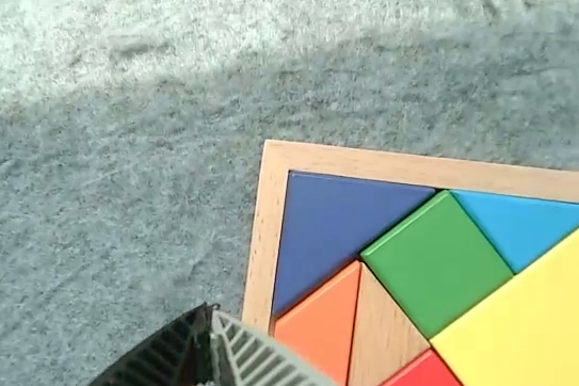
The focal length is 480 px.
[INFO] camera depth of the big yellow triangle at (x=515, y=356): 15 cm
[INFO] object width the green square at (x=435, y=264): 3 cm
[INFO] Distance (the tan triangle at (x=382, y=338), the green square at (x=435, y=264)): 3 cm
